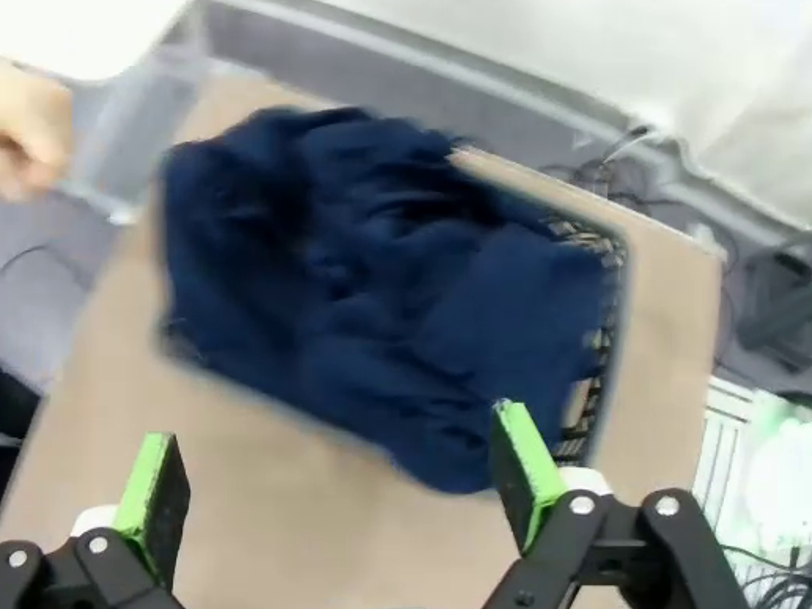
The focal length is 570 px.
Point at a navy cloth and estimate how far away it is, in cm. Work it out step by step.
Pixel: (361, 282)
Edges: (304, 411), (447, 140)
Span in the image = √((447 − 304)² + (411 − 140)²) = 306 px
Real span ≈ 20.3 cm
Distance from the camera = focal length × real span / span in the image = 570 × 20.3 / 306 = 37.8 cm
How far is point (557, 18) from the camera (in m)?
1.422
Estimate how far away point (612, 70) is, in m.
1.492
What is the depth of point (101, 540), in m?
0.091
